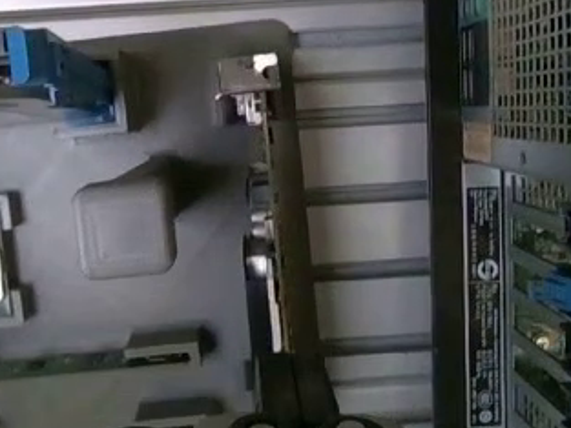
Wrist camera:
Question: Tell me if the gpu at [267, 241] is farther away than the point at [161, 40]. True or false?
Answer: false

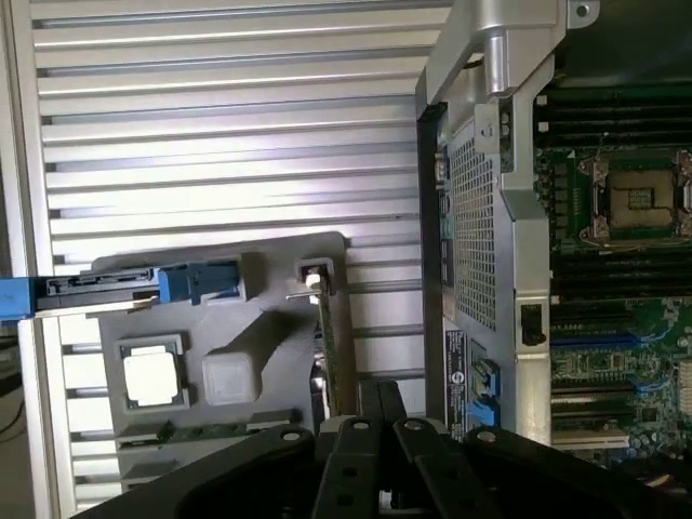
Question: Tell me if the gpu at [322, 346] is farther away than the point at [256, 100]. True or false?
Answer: false

